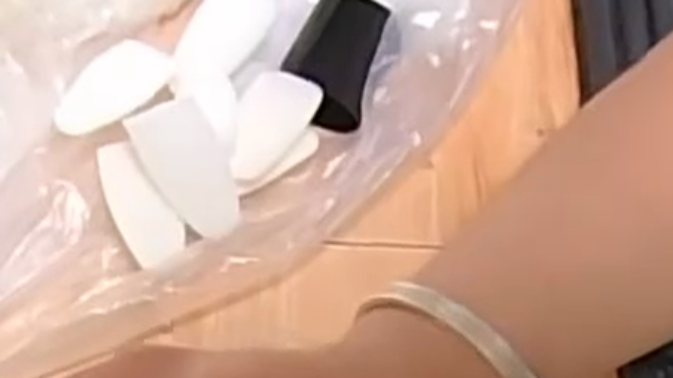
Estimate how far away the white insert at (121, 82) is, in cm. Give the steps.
Endpoints: (55, 127), (167, 53)
Real size: about 4.5 cm
Size in pixels = sqrt((167 - 55)^2 + (127 - 53)^2) = 134 px
Focal length: about 1130 px
Distance from the camera = focal length * real size / size in pixels = 1130 * 4.5 / 134 = 37.9 cm
